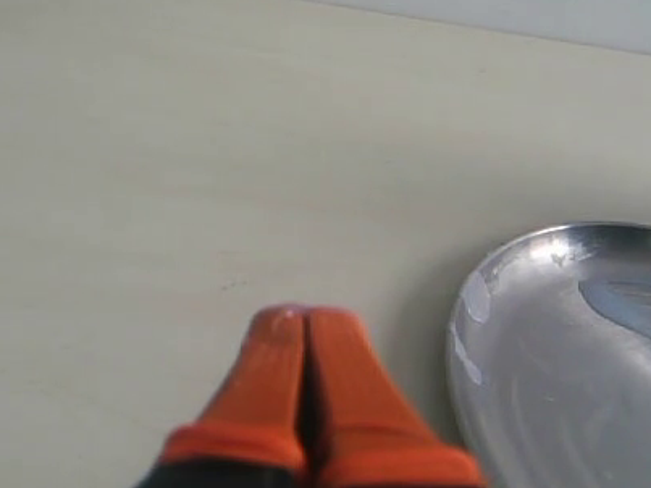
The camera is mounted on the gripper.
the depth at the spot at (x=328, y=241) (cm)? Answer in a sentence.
The z-distance from the camera to the spot at (x=328, y=241) is 41.4 cm.
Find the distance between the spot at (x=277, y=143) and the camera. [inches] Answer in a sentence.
The z-distance from the camera to the spot at (x=277, y=143) is 18.8 in.
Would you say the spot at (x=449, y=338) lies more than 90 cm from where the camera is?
No.
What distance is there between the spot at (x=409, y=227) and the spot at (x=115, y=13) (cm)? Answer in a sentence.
Going straight from the spot at (x=409, y=227) to the spot at (x=115, y=13) covers 29.0 cm.
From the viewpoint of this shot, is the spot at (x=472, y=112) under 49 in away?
Yes.
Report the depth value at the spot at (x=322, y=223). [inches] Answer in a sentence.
The spot at (x=322, y=223) lies at roughly 16.7 in from the camera.
